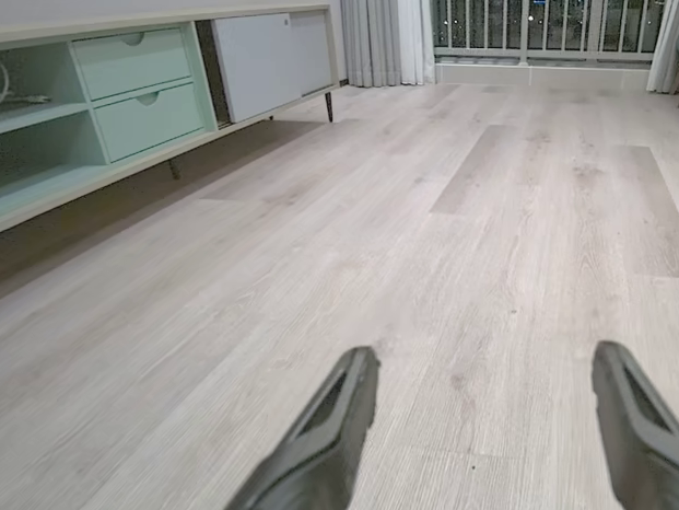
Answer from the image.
Q1. What's the depth to the point at (568, 206)? In m, please. No need to be exact. Answer in a sentence.
A1. The point at (568, 206) sits about 1.6 m away.

Q2. Check whether the point at (522, 424) lies at a greater depth than the point at (457, 92).
A2. No

Q3. Which of the point at (199, 184) and the point at (582, 456) is at the greater distance from the camera? Answer in a sentence.
A3. The point at (199, 184), it's more distant.

Q4. Say how far the point at (568, 206) is from the point at (582, 456). In m, please. No need to be exact. Tell me briefly.
A4. Approximately 1.1 m.

